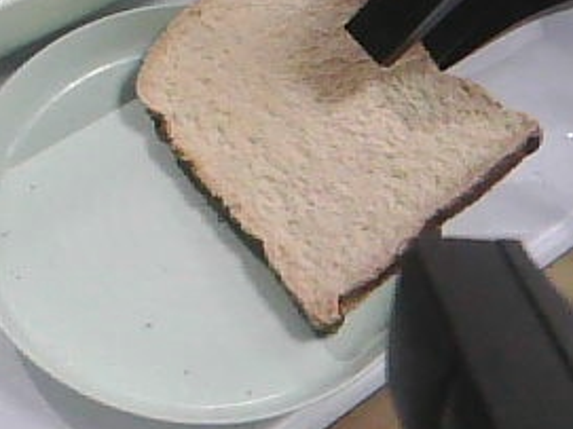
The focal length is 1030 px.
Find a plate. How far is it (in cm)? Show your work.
Position in the image: (108, 269)
Edge pixels: (17, 72), (277, 416)
Size in the image = √((277 − 17)² + (416 − 72)²) = 431 px
Actual size ≈ 16.9 cm
Depth = focal length × actual size ÷ size in the image = 1030 × 16.9 ÷ 431 = 40.4 cm
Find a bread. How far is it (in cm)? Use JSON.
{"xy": [328, 153], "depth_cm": 39.5}
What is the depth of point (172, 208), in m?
0.408
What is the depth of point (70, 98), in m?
0.437
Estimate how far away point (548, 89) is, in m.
0.454
